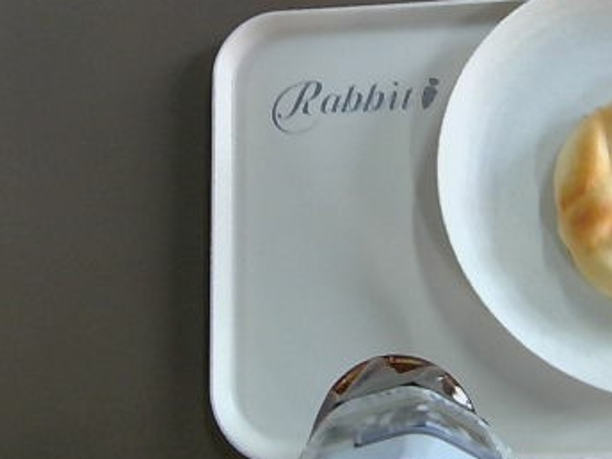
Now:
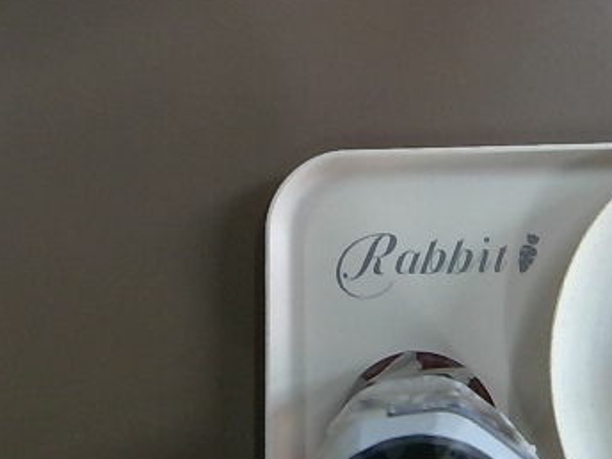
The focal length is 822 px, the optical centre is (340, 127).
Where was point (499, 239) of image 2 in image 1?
[406, 82]
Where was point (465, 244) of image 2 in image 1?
[378, 87]
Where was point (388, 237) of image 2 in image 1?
[315, 84]
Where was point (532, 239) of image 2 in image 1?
[433, 81]
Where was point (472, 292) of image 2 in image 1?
[384, 126]
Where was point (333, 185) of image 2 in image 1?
[268, 43]
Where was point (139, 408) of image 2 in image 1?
[110, 227]
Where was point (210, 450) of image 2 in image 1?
[167, 259]
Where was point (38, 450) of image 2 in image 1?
[28, 263]
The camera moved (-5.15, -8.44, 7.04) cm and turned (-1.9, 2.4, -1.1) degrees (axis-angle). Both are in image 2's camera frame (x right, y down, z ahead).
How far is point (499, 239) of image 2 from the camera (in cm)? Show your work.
Same point in image 1: (406, 82)
Lens distortion: small
Without the rotation = (406, 82) rotated by (1.9, -2.4, 1.1) degrees = (373, 56)
Parallax in y = 56 - 239 = -183 px
Pixels from centre = 56 - 127 = -71 px
Depth = (focal length × move down - pixels from centre × move ahead) / parallax = (822 × (-8.44) - (-71) × 7.04) / (-183) = (-6937.68 - (-499.84)) / (-183) = -6437.84 / (-183) = 35.2 cm
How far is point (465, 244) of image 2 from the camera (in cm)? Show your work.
Same point in image 1: (378, 87)
Lens distortion: small
Without the rotation = (378, 87) rotated by (1.9, -2.4, 1.1) degrees = (345, 60)
Parallax in y = 60 - 244 = -184 px
Pixels from centre = 60 - 127 = -67 px
Depth = (focal length × move down - pixels from centre × move ahead) / parallax = (822 × (-8.44) - (-67) × 7.04) / (-184) = (-6937.68 - (-471.68)) / (-184) = -6466 / (-184) = 35.1 cm
